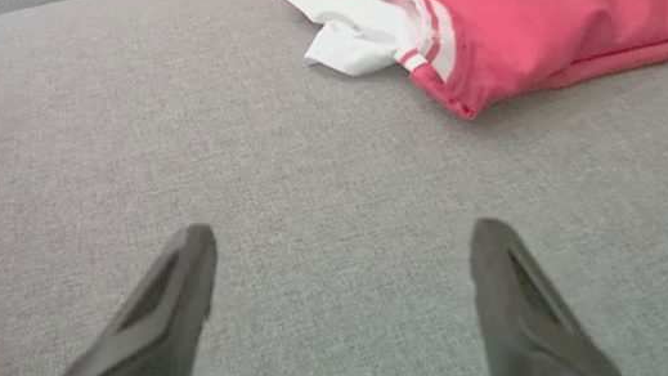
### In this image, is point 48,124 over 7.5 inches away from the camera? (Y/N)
Y.

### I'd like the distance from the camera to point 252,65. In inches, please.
13.0 inches.

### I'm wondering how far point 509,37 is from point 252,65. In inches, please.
5.1 inches.

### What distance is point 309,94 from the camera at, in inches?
12.0 inches.

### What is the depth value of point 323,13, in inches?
13.3 inches.

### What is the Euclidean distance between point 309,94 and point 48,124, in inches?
4.9 inches.

